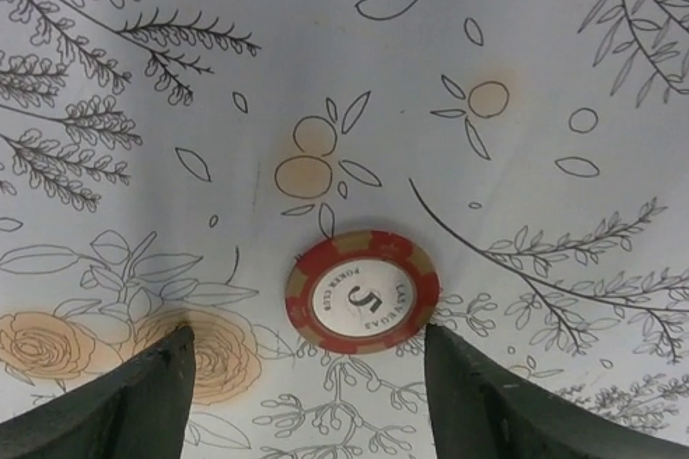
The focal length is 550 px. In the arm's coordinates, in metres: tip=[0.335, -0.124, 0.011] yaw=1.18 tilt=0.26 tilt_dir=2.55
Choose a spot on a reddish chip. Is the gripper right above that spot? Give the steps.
Reddish chip: pixel (364, 290)
Where the gripper would land: (307, 340)
Offset right in the image ≈ 0.015 m
Offset up in the image ≈ 0.016 m
Image right, in the arm's axes = (cos(yaw), sin(yaw)) = (cos(1.18), sin(1.18)) = (0.381, 0.925)
Image up, in the arm's axes = (-sin(yaw), cos(yaw)) = (-0.925, 0.381)
Move = offset right × image right + offset up × image up = 0.015 × (0.381, 0.925) + 0.016 × (-0.925, 0.381) = (-0.009, 0.020) m
New position = tip + move = (0.335, -0.124) + (-0.009, 0.020) = (0.326, -0.104) m
Length of the move = √((-0.009)² + 0.020²) = 0.022 m
Lined up (within 0.02 m)? 0.022 ≥ 0.02, so no
